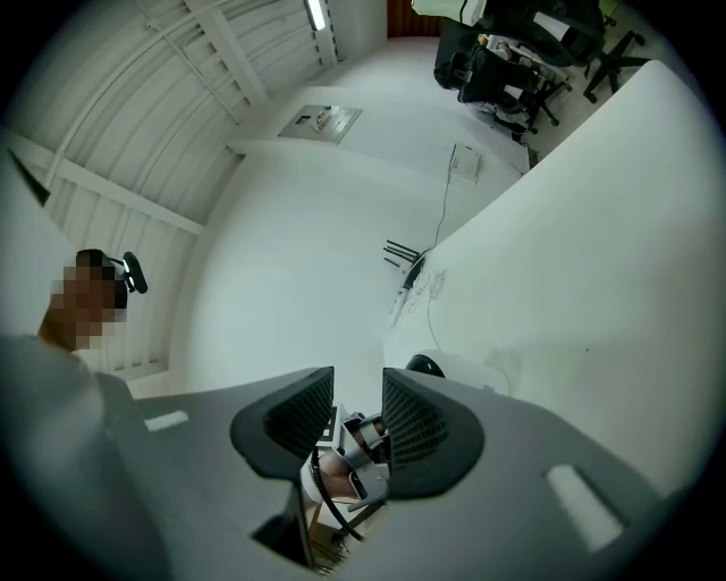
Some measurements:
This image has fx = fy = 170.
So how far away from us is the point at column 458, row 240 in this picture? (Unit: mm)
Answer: 469
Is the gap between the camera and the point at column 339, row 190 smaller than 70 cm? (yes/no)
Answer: No.
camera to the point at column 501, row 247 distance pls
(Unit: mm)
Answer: 244
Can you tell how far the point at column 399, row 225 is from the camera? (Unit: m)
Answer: 1.124
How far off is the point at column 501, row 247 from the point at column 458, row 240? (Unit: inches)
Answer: 9.6
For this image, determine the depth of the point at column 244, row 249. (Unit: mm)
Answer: 1203
